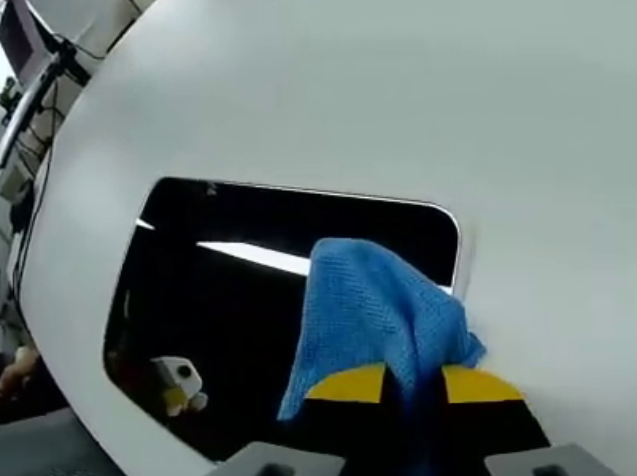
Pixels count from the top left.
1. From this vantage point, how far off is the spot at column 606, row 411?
88 mm
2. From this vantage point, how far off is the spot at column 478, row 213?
141 mm
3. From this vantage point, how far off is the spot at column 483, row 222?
138 mm
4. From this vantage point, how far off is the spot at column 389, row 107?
183 mm
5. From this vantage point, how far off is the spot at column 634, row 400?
82 mm
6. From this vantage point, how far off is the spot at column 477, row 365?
118 mm
